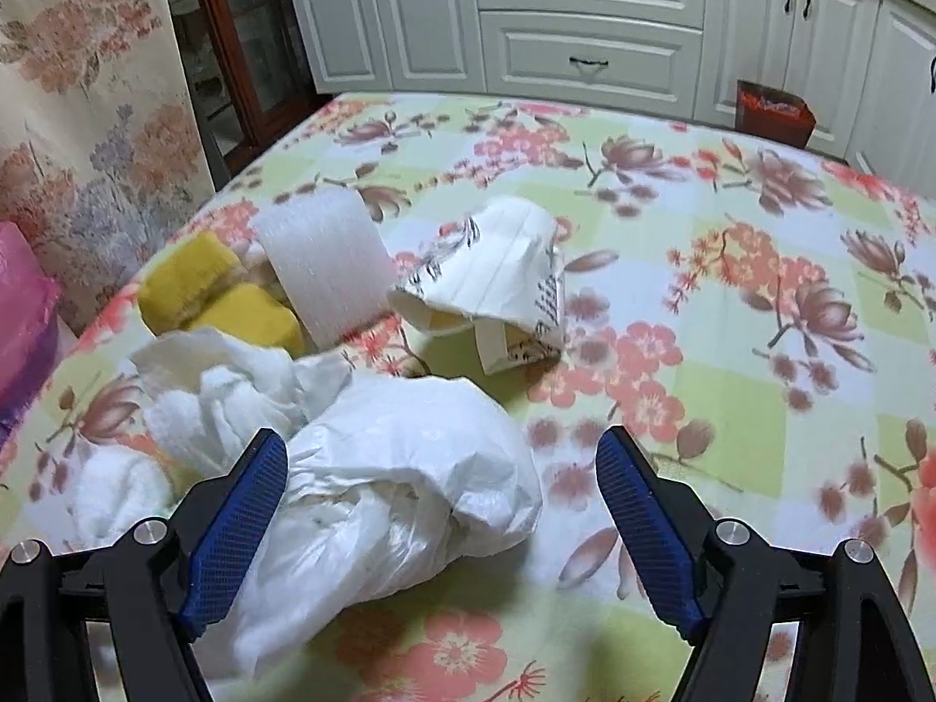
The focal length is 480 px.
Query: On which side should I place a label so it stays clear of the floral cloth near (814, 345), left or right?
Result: Left
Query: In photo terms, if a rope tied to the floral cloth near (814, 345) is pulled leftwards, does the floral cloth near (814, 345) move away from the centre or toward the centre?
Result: Toward the centre
